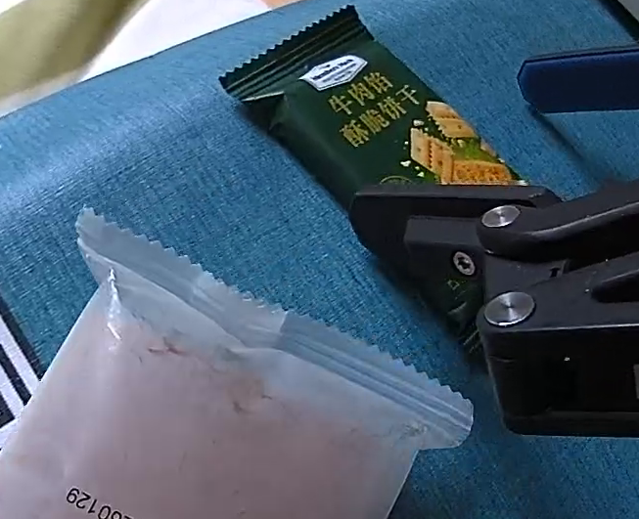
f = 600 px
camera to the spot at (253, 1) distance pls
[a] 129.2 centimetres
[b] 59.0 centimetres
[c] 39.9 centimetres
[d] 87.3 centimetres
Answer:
c
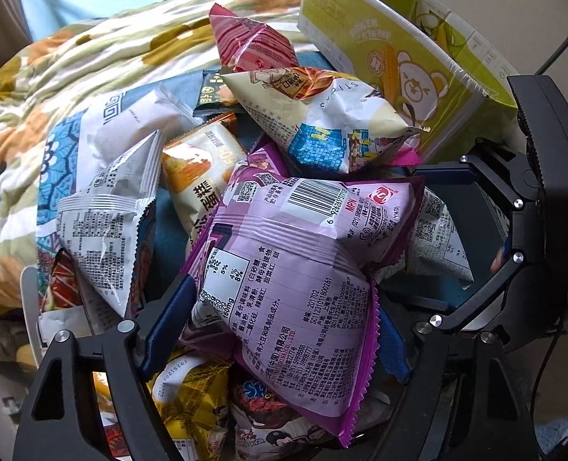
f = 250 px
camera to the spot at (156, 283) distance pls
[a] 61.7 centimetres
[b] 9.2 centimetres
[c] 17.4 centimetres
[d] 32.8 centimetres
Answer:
c
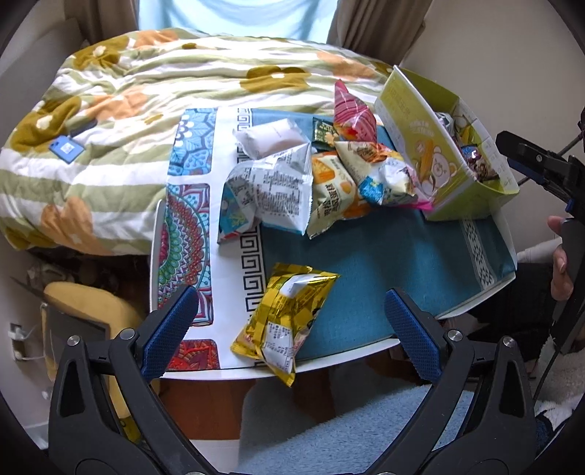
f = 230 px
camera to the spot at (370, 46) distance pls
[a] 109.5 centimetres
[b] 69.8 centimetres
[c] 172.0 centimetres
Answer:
a
